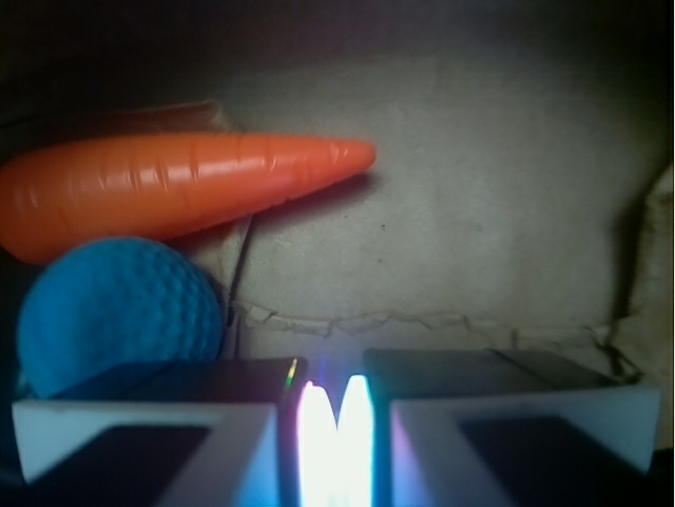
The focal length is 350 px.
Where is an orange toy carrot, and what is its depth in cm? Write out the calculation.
Location: (179, 189)
Edge pixels: (175, 133), (194, 231)
Size in pixels = √((194 - 175)² + (231 - 133)²) = 100 px
True size ≈ 2.3 cm
Depth = focal length × true size / size in pixels = 350 × 2.3 / 100 = 8.0 cm
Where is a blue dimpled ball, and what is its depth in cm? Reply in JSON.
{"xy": [111, 313], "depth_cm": 6.2}
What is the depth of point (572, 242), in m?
0.086
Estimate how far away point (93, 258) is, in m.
0.065
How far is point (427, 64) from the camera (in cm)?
9.0
